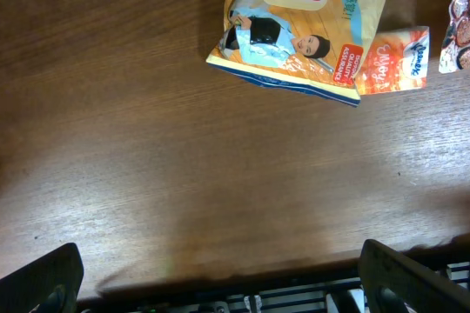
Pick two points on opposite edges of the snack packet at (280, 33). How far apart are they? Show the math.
True size ≈ 11.5 cm
Edges: (225, 22), (366, 52)
Size in pixels = √((366 − 225)² + (52 − 22)²) = 144 px
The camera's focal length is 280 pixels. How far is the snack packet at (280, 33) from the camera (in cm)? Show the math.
Distance from the camera = focal length × true size ÷ size in pixels = 280 × 11.5 ÷ 144 = 22.4 cm
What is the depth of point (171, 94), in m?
0.291
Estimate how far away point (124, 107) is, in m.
0.298
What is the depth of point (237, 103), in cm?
29.2
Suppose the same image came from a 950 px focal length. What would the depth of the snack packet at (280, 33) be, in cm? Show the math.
Distance from the camera = focal length × true size ÷ size in pixels = 950 × 11.5 ÷ 144 = 75.9 cm
